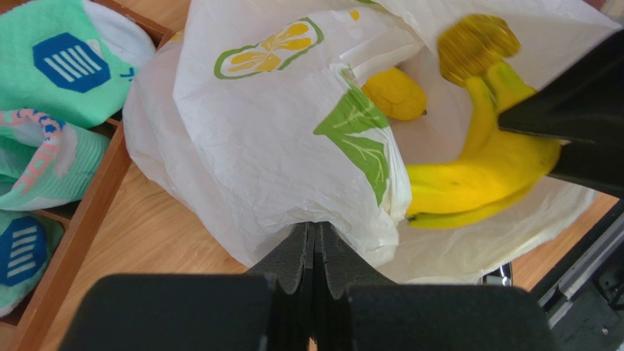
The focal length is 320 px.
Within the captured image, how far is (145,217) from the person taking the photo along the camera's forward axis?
0.299 m

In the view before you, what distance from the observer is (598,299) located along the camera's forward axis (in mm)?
431

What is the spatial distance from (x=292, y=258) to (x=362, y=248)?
2.16 inches

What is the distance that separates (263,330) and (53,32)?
1.035ft

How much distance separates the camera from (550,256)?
1.371ft

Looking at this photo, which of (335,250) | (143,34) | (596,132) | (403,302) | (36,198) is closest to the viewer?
(403,302)

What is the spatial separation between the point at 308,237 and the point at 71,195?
0.751 ft

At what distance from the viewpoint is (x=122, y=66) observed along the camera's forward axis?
27.2cm

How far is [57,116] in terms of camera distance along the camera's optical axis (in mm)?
236

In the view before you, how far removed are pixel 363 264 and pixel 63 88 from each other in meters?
0.267

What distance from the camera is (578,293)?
16.75 inches

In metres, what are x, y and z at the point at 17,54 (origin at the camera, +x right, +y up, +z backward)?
(-0.214, 0.089, -0.225)

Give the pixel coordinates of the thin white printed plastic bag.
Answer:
(278, 161)

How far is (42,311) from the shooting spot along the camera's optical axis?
0.810ft

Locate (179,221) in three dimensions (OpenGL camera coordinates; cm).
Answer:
(-13.3, -4.2, -30.6)

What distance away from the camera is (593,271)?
1.419 ft

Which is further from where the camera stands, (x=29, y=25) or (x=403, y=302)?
(x=29, y=25)

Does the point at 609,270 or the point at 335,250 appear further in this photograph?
the point at 609,270
